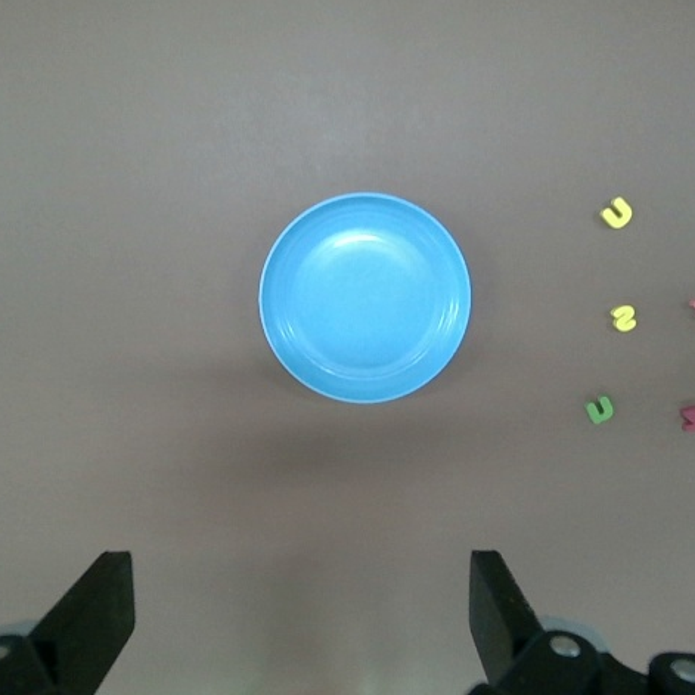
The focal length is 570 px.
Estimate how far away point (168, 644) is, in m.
0.632
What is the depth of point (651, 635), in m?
0.634
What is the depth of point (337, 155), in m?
0.534
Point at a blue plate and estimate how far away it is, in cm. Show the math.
Position in the image: (366, 278)
Edge pixels: (260, 298), (469, 298)
Span in pixels = 469 - 260 = 209 px
Real span: about 19.7 cm
Distance from the camera = focal length * real span / span in pixels = 570 * 19.7 / 209 = 53.7 cm
